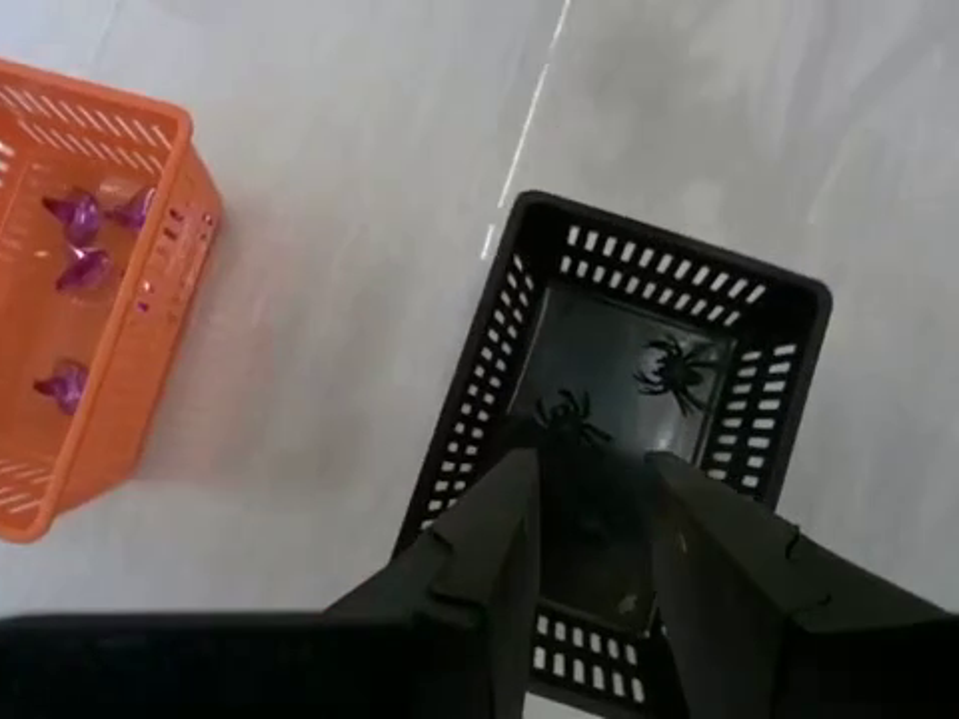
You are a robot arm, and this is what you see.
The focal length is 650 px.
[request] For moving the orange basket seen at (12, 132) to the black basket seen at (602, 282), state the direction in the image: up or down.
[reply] down
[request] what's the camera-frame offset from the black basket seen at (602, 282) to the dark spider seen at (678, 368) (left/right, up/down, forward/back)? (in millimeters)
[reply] 31 right; 34 down; 5 forward
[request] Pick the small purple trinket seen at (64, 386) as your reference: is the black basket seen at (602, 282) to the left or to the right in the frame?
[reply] right
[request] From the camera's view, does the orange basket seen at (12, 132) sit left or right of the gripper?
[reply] left
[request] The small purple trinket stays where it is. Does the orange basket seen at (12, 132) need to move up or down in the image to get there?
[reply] down
